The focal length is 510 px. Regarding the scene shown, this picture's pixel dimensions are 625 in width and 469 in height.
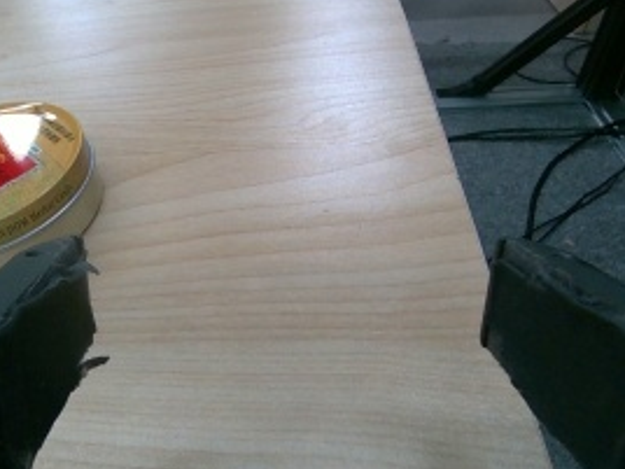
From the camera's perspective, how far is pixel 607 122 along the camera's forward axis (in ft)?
4.17

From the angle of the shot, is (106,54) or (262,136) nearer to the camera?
(262,136)

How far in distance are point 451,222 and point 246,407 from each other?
0.283 feet

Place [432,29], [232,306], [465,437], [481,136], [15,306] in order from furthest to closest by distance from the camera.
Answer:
[432,29] > [481,136] > [232,306] > [465,437] > [15,306]

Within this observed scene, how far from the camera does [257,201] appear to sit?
174 mm

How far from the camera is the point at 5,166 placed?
0.504 ft

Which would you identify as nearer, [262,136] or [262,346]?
[262,346]

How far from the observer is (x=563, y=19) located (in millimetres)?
1215

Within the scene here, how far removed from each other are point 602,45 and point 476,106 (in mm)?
284

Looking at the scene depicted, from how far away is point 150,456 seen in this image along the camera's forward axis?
11.5 centimetres

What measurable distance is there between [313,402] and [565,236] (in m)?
1.04

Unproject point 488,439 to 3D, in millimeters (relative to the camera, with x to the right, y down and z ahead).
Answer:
(39, 46, 119)

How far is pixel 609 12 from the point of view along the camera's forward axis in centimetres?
119.6

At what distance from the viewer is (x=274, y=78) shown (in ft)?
0.76

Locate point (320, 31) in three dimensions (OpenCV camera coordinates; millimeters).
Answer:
(3, -103, 260)

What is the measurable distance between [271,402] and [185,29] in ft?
0.72

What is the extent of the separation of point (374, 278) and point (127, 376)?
0.244ft

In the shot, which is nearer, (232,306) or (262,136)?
(232,306)

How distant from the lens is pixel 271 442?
11.8cm

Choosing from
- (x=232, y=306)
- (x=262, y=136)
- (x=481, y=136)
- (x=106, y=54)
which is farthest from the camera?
(x=481, y=136)

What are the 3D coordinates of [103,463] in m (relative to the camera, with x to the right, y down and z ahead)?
(-0.049, 0.054, 0.113)

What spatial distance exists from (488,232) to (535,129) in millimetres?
372

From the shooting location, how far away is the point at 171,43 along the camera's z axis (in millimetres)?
260
